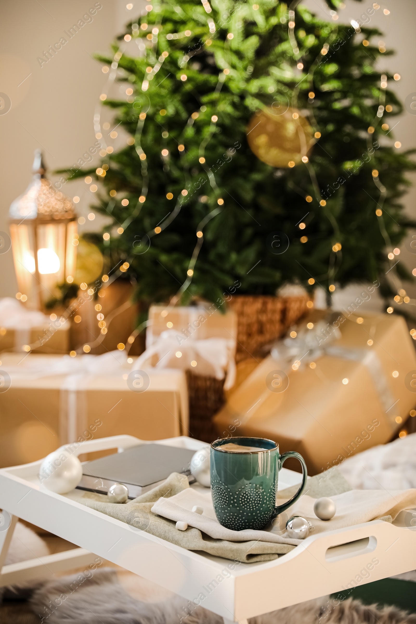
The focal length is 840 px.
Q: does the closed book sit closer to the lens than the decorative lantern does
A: yes
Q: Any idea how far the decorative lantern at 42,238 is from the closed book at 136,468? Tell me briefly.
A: About 0.86 meters.
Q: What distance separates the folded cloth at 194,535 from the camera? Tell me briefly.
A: It's 1.02 meters away.
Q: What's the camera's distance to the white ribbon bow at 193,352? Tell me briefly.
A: Around 1.75 meters.
